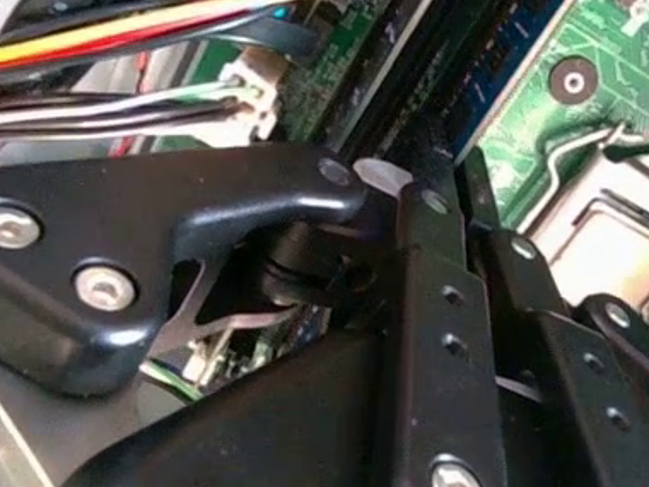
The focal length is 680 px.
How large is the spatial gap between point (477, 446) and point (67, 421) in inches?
1.69

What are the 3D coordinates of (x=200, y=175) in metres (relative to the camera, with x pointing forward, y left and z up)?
(0.102, 0.018, 0.010)

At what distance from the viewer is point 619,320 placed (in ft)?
0.389

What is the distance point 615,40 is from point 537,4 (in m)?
0.031

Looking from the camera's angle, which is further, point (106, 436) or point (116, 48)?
point (116, 48)

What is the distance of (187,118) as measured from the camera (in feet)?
0.435

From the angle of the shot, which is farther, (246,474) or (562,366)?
(562,366)

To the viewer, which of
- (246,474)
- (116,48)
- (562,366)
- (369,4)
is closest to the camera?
(246,474)

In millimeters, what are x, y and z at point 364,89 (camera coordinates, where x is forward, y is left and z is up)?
(146, -9, 34)

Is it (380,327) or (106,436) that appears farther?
(380,327)

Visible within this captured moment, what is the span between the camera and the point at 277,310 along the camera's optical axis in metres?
0.116

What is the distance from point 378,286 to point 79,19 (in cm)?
6.4

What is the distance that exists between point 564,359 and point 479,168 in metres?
0.068

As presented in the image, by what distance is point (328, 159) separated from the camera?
0.122 m

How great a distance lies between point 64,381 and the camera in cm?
7.4

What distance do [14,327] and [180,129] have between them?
0.230 ft

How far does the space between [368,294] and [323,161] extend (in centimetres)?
2.6

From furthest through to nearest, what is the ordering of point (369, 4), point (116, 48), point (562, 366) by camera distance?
1. point (369, 4)
2. point (116, 48)
3. point (562, 366)

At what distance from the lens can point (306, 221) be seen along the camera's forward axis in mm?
111

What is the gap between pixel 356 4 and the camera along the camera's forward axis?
0.153 meters

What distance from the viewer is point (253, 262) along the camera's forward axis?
0.115m

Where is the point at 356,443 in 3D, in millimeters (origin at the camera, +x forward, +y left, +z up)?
(76, -4, -22)

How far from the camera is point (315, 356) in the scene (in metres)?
0.085
